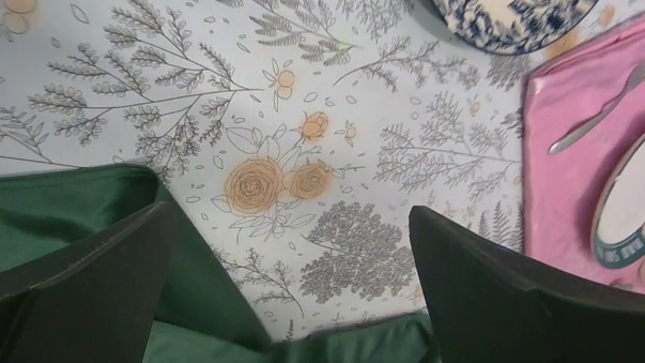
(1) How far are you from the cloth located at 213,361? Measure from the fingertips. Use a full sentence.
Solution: Distance from the claw tips to the cloth located at 213,361 is estimated at 8.4 in.
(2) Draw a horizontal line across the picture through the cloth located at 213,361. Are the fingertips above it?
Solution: Yes.
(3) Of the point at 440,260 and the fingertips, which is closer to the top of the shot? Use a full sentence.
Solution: The fingertips are closer to the top edge than the point at 440,260.
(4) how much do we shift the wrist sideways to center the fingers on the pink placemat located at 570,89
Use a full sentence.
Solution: The horizontal offset in the image from the tool tip to the pink placemat is 9.7 in right.
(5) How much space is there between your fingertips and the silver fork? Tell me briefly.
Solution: The silver fork sits 16.8 in from the gripper's fingertips.
